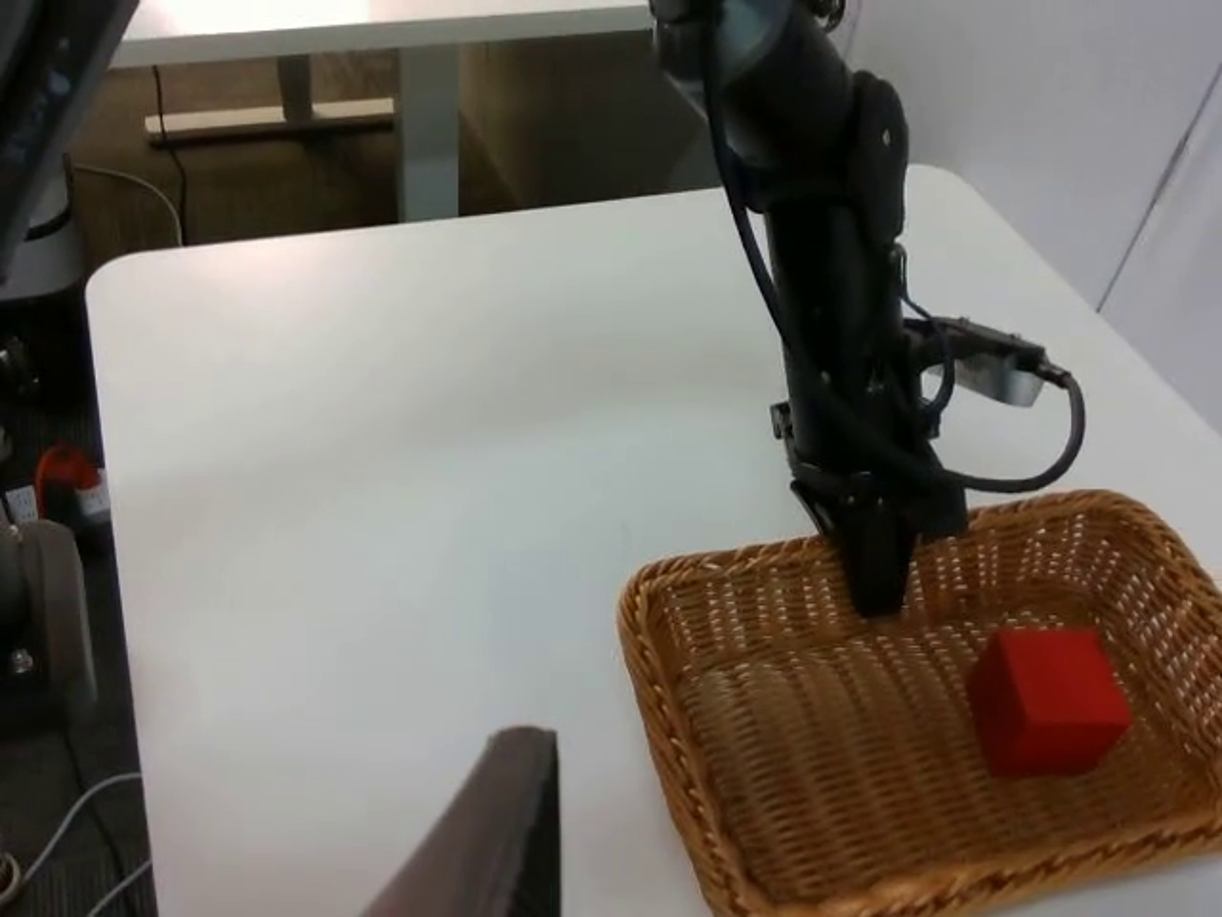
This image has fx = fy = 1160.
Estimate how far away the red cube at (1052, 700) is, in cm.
53.4
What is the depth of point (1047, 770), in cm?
56.2
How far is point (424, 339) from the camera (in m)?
0.759
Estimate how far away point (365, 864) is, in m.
0.512
